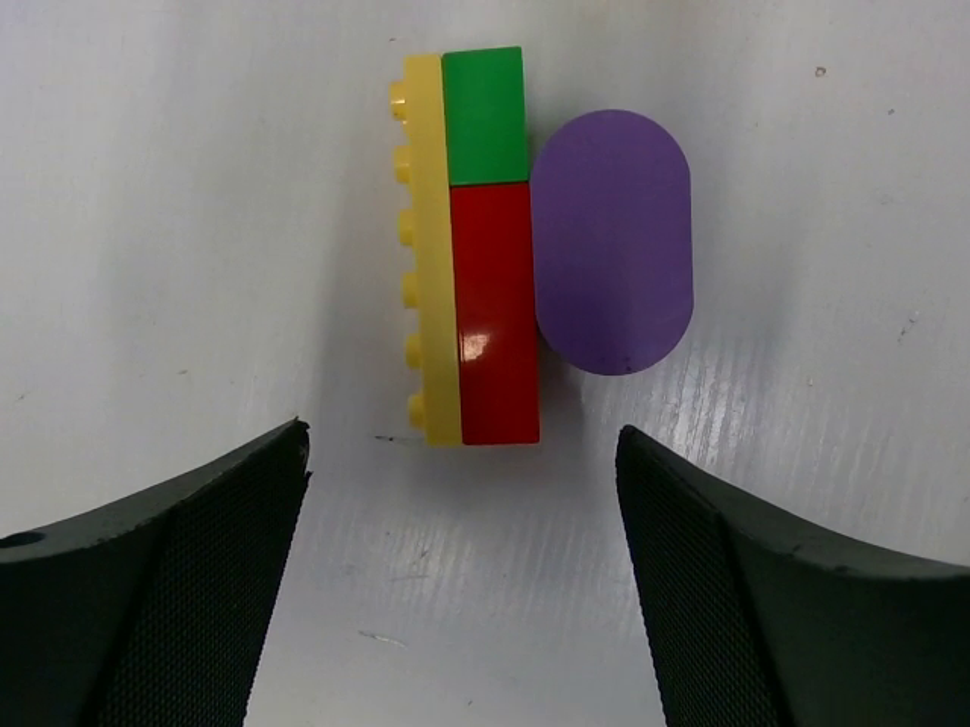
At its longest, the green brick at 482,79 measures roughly 0.031 m.
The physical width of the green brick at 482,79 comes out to 0.019 m.
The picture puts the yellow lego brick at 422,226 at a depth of 0.146 m.
